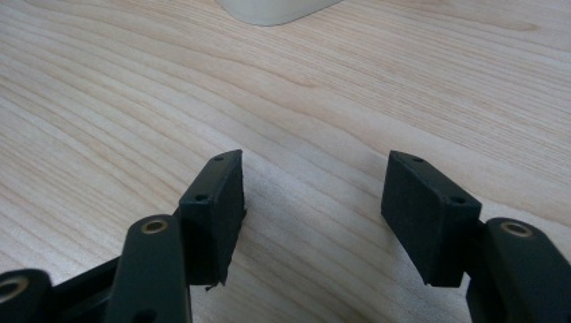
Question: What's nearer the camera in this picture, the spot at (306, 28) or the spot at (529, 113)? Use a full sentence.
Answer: Between the spot at (306, 28) and the spot at (529, 113), the one that comes first in depth is the spot at (529, 113).

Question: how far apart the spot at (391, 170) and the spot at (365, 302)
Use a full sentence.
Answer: Between the spot at (391, 170) and the spot at (365, 302), the distance is 43 millimetres.

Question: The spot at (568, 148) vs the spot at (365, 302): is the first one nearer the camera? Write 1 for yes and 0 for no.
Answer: 0

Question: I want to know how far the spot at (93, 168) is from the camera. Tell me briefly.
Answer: The depth of the spot at (93, 168) is 116 millimetres.

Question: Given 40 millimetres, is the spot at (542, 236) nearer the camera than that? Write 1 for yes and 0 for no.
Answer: 0

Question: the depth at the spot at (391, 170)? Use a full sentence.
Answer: From the viewpoint of this photo, the spot at (391, 170) is 88 millimetres away.

